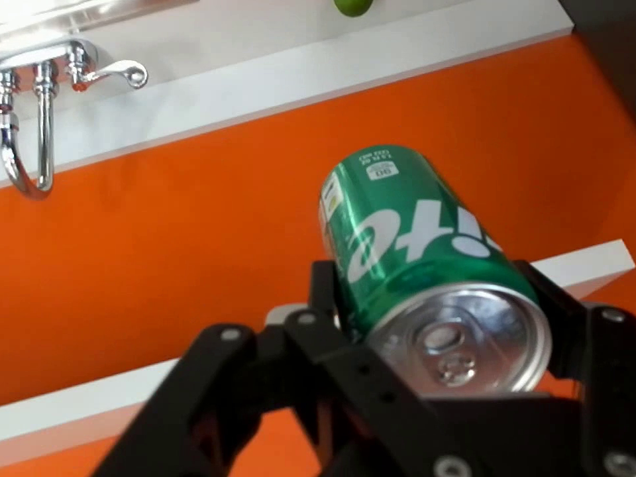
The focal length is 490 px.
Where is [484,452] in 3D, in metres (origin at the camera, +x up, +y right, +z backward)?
(-0.037, 0.029, -0.083)

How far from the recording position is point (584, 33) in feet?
2.371

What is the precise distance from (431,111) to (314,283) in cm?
63.0

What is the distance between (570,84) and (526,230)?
25.1 centimetres

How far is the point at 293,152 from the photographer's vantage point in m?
0.716

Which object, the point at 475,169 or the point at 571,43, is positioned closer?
the point at 475,169

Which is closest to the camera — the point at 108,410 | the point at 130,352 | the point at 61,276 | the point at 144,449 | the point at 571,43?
the point at 144,449

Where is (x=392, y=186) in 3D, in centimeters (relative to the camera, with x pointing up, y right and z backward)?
(1.7, 2.5, -15.9)

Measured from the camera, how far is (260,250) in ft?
2.177

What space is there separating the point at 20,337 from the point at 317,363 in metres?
0.684

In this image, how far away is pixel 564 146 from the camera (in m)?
0.677

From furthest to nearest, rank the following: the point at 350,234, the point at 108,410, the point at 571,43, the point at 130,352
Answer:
the point at 571,43 → the point at 130,352 → the point at 108,410 → the point at 350,234

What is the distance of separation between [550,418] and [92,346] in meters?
0.651

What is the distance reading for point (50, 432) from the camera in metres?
0.417

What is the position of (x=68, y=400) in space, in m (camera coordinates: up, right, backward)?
(-0.128, -0.197, -0.389)

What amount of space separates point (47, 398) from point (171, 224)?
333 millimetres

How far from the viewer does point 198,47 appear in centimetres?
72.7

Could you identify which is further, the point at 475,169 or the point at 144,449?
the point at 475,169

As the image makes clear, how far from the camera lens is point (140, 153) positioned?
740 mm

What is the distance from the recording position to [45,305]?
0.666 metres

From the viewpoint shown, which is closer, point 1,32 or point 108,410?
point 108,410

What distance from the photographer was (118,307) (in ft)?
2.143

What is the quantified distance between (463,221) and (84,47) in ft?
2.274
